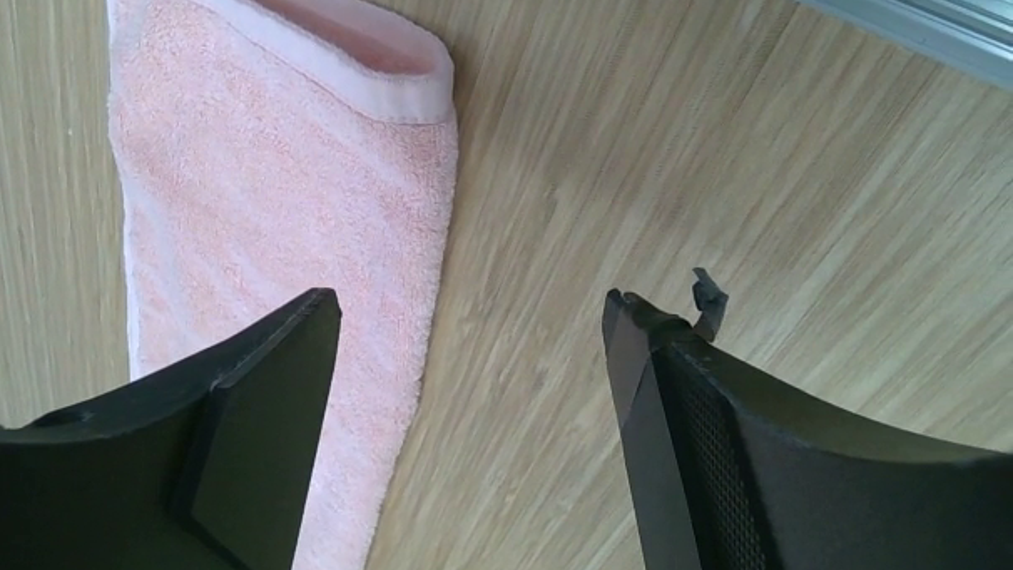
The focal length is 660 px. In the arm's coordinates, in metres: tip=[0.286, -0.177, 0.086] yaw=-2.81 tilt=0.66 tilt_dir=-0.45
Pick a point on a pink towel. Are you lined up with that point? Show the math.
Pink towel: pixel (283, 119)
Going straight down, the gripper lands at: (584, 201)
Offset right in the image ≈ -0.115 m
Offset up in the image ≈ 0.013 m
Image right, in the arm's axes = (cos(yaw), sin(yaw)) = (cos(-2.81), sin(-2.81)) = (-0.946, -0.326)
Image up, in the arm's axes = (-sin(yaw), cos(yaw)) = (0.326, -0.946)
Move = offset right × image right + offset up × image up = -0.115 × (-0.946, -0.326) + 0.013 × (0.326, -0.946) = (0.113, 0.025) m
Target = tip + move = (0.286, -0.177) + (0.113, 0.025) = (0.399, -0.152) m
Distance to move = √(0.113² + 0.025²) = 0.116 m
Lined up (within 0.02 m)? 0.116 ≥ 0.02, so no
